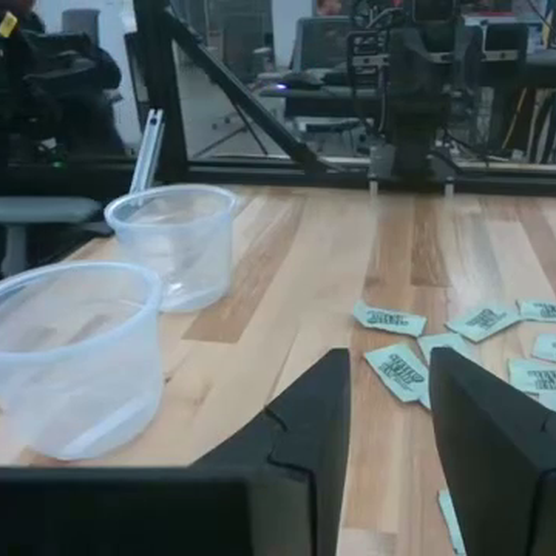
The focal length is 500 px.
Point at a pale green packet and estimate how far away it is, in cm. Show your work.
Location: (383, 318)
Edges: (352, 310), (421, 328)
Span in pixels = sqrt((421 - 352)**2 + (328 - 310)**2) = 71 px
Actual span ~ 6.0 cm
Depth = focal length * actual span / span in pixels = 500 * 6.0 / 71 = 42.3 cm
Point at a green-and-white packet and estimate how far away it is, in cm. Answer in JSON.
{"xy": [490, 318], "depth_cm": 41.8}
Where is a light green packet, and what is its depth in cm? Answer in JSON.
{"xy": [405, 376], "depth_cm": 35.2}
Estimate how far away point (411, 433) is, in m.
0.306
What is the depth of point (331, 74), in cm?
129.5
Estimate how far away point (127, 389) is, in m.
0.278
